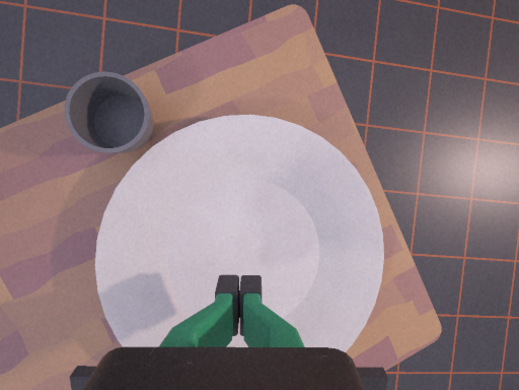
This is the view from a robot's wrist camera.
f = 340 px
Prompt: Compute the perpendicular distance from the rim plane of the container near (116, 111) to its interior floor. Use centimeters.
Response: ~3 cm

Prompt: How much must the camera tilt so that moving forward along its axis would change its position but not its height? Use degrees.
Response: ~81 deg

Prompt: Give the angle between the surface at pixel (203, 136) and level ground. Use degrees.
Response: ~22 deg

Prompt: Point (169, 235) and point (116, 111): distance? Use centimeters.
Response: ~8 cm

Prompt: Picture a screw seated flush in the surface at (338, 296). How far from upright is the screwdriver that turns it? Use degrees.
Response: ~23 deg

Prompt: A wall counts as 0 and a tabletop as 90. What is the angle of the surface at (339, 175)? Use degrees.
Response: ~68 deg

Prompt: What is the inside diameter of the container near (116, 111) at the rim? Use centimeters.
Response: ~4 cm

